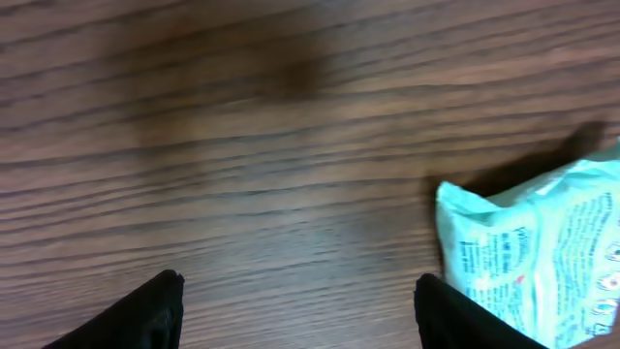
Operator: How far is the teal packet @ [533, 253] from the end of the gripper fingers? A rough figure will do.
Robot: 9 cm away.
